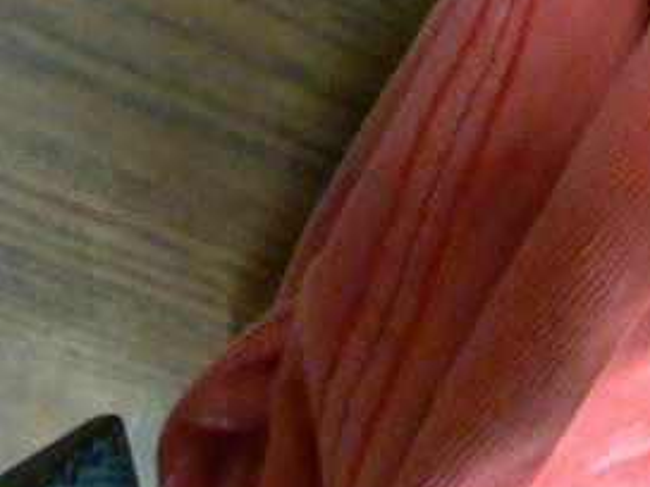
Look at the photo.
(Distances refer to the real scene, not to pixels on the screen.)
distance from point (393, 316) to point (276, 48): 0.041 m
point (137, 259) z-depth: 0.116 m
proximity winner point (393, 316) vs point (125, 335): Point (393, 316)
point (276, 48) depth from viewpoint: 0.110 m
